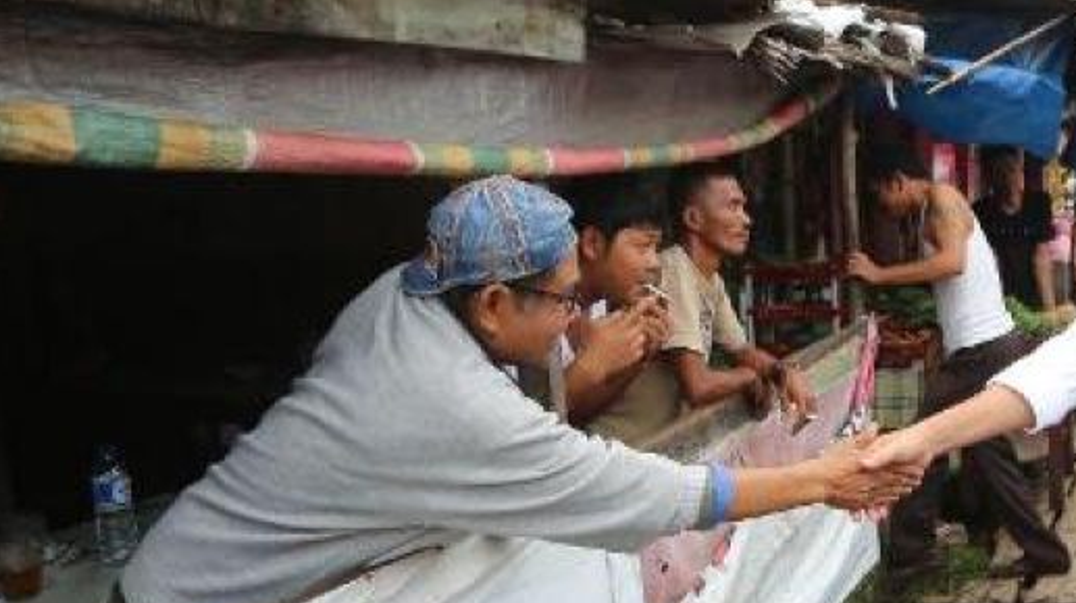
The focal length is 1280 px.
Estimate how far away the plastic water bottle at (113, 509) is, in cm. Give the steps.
Edges: (108, 445), (116, 560)
Actual span ≈ 35.9 cm
Span in pixels = sqrt((116 - 108)^2 + (560 - 445)^2) = 115 px
Distance from the camera = focal length * actual span / span in pixels = 1280 * 35.9 / 115 = 399.6 cm
